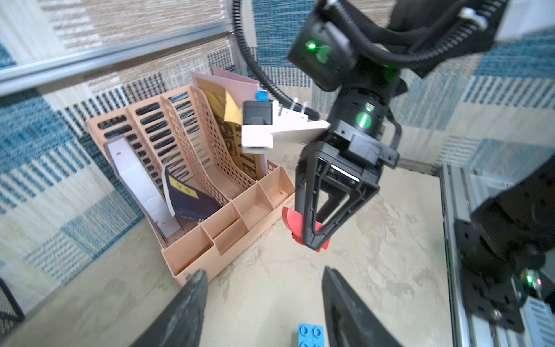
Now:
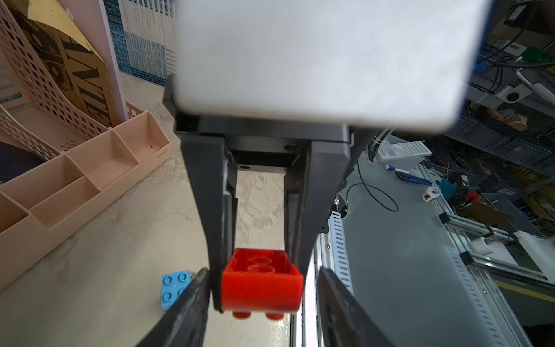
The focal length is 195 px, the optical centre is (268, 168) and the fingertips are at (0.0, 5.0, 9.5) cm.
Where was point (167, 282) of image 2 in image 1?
[303, 332]
